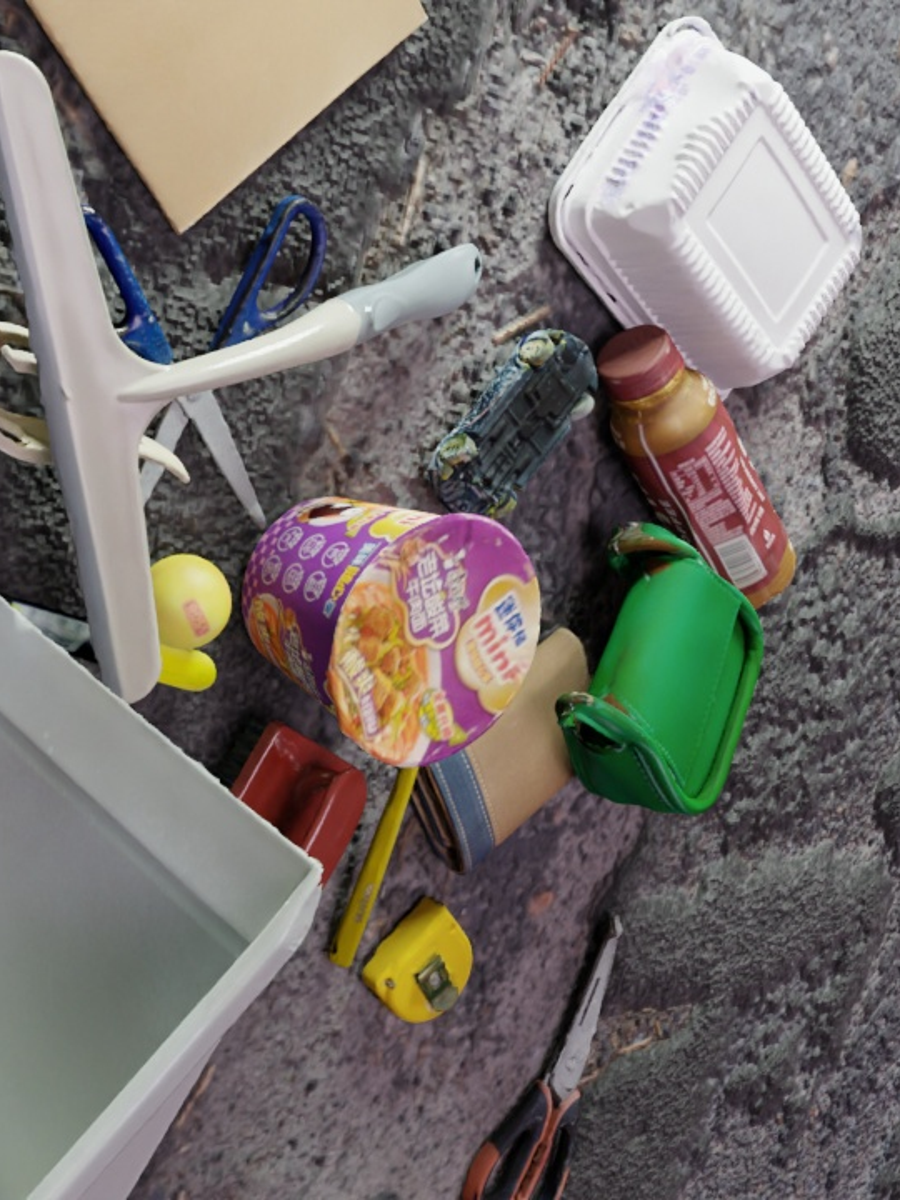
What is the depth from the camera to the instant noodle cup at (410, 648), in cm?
67.6
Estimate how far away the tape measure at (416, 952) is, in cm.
81.1
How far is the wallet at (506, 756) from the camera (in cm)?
80.1
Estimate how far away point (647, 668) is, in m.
0.765
